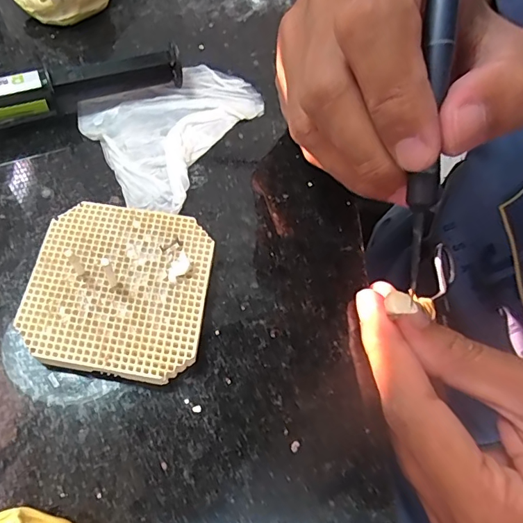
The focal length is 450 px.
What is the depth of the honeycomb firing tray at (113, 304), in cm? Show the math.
Endpoints: (30, 276), (204, 308)
Actual size ≈ 6.8 cm
Size in the image = sqrt((204 - 30)^2 + (308 - 276)^2) = 177 px
Depth = focal length * actual size / size in the image = 450 * 6.8 / 177 = 17.3 cm
